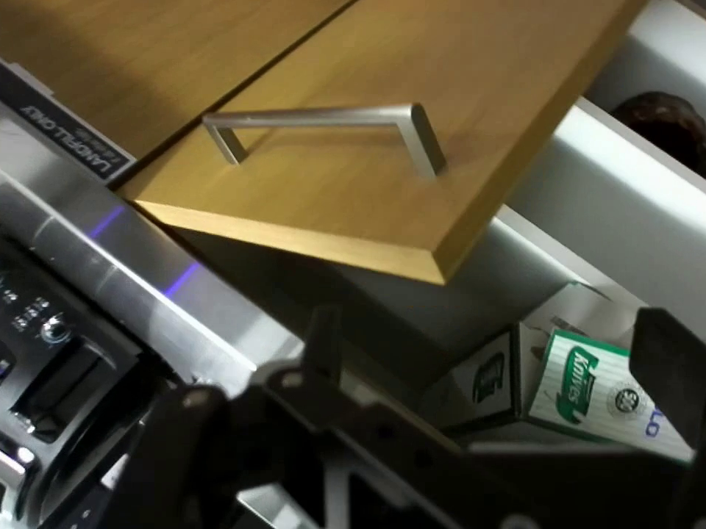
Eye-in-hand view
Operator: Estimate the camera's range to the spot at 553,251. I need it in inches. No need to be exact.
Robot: 21in
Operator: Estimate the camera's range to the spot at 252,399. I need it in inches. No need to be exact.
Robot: 5in
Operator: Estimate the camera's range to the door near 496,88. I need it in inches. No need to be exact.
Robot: 11in
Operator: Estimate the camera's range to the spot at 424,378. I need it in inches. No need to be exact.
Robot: 29in
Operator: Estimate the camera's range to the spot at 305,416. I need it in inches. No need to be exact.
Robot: 4in
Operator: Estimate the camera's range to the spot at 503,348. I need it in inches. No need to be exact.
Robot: 20in
